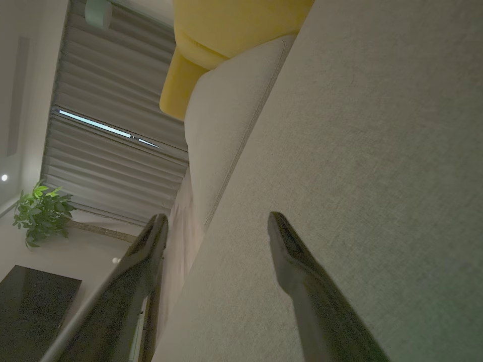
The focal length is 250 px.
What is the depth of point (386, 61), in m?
0.18
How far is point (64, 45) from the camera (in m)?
3.06
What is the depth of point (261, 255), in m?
0.25
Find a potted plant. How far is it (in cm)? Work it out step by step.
Pixel: (43, 214)
Edges: (20, 229), (71, 197)
Apparent size = sqrt((71 - 20)^2 + (229 - 197)^2) = 60 px
Physical size: about 76.4 cm
Distance from the camera = focal length * physical size / apparent size = 250 * 76.4 / 60 = 318.3 cm
